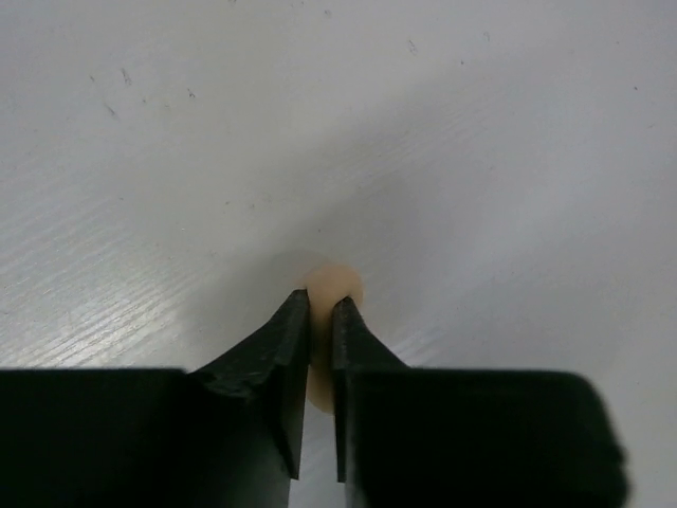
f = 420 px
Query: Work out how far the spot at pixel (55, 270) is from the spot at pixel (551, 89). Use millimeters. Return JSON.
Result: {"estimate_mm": 219}
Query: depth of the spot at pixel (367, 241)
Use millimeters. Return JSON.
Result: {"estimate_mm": 168}
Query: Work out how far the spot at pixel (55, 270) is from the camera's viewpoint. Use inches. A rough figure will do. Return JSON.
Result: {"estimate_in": 6}
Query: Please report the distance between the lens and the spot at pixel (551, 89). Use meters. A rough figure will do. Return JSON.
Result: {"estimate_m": 0.19}
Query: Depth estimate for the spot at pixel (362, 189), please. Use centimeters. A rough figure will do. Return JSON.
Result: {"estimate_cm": 17}
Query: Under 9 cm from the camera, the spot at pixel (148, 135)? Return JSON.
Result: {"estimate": false}
